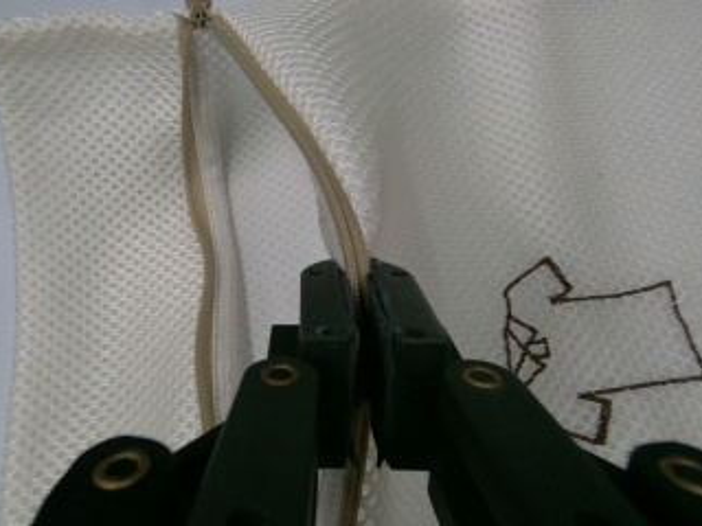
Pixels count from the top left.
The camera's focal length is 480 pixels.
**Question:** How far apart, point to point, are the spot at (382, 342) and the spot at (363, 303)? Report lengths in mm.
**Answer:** 18 mm

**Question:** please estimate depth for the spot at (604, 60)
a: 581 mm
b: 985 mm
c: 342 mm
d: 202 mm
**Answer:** d

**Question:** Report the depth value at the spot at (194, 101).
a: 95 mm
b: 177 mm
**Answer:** b

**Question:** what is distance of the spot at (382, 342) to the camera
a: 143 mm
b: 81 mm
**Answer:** b

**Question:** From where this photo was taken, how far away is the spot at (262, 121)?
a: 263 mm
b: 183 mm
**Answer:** b

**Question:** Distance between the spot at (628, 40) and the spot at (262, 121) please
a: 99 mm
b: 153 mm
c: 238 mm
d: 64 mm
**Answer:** b

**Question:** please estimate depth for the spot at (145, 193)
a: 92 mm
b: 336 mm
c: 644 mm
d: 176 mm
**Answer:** d

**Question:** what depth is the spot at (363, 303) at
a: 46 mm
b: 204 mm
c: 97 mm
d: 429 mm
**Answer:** c

